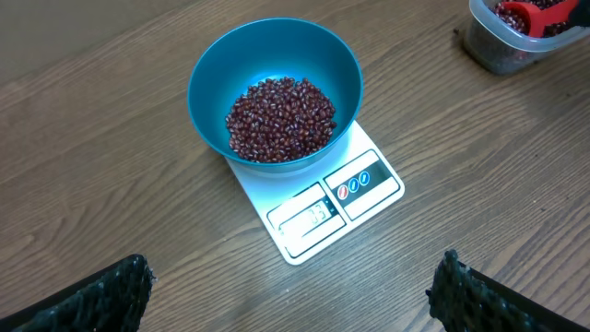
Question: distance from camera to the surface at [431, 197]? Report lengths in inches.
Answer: Approximately 13.3 in

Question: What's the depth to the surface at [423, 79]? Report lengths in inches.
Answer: Approximately 15.6 in

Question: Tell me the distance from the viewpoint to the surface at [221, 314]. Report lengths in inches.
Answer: Approximately 12.1 in

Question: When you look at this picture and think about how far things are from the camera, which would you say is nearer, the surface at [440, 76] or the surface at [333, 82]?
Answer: The surface at [333, 82]

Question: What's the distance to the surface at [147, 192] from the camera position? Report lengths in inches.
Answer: Approximately 14.3 in

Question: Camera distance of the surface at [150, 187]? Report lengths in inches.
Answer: Approximately 14.4 in

